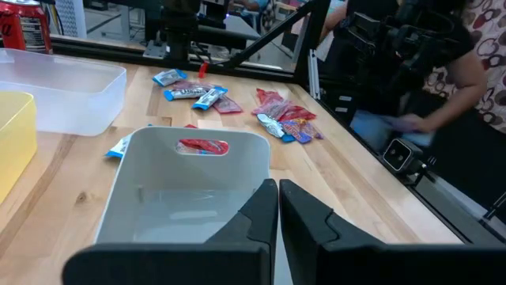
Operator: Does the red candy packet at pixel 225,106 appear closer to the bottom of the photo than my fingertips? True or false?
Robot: false
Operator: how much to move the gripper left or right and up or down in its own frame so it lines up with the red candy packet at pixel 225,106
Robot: left by 7.2 centimeters and down by 5.0 centimeters
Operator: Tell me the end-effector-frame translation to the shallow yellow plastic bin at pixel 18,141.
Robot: left by 25.0 centimeters, down by 2.9 centimeters and forward by 14.5 centimeters
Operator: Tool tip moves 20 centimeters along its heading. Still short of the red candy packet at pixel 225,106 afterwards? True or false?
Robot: true
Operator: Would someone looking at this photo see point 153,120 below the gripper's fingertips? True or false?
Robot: false
